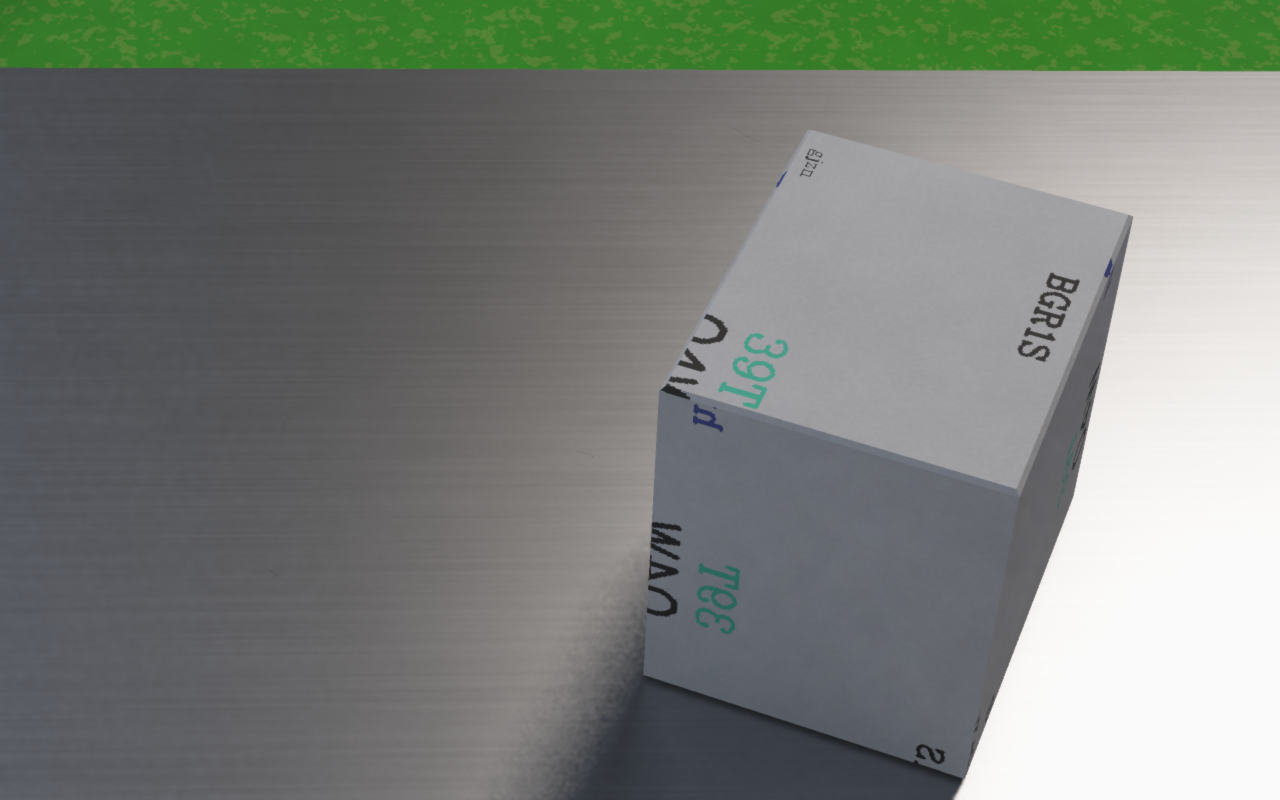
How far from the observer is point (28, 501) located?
1.620 feet

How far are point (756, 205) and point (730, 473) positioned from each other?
14.8 centimetres

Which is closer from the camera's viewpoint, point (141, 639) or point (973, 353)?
point (973, 353)

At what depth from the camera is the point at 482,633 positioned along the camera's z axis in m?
0.474

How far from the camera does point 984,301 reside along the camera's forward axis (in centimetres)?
43.7

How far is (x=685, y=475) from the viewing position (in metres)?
0.430

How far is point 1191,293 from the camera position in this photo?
21.57 inches

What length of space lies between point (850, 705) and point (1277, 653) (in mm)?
83

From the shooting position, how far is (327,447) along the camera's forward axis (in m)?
0.507

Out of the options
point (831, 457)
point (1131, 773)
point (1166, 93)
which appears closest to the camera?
point (831, 457)

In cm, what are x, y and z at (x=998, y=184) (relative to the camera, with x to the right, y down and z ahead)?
(6.2, -3.7, 45.9)

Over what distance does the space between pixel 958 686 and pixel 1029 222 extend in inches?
3.15

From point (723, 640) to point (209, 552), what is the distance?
0.327 ft

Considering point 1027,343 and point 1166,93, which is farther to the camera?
point 1166,93

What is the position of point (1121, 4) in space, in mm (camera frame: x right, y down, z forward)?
(390, -320, 2146)

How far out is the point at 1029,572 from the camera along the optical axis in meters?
0.459

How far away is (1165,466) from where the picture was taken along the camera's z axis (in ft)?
1.677
